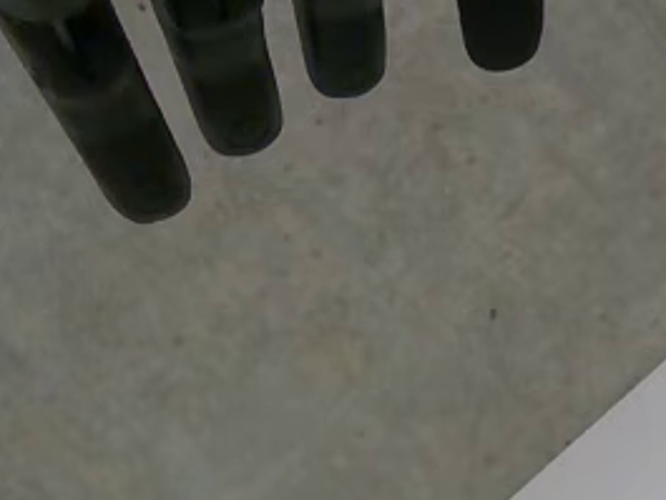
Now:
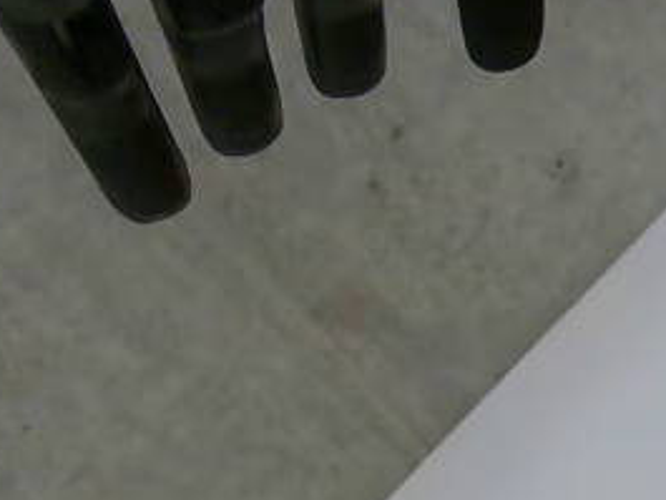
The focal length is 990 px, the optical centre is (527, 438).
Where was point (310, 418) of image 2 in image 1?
out of view
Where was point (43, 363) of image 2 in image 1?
[489, 100]
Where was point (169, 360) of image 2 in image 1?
[596, 103]
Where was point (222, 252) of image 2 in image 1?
out of view
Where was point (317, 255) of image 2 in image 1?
out of view
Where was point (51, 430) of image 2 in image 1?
[492, 164]
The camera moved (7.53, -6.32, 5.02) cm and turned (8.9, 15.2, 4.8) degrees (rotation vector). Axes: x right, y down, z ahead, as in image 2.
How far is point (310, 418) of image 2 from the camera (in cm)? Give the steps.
In image 1: out of view, so can't triangulate
Estimated depth: about 62.4 cm
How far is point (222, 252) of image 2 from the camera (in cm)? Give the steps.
In image 1: out of view, so can't triangulate
Estimated depth: about 60.0 cm
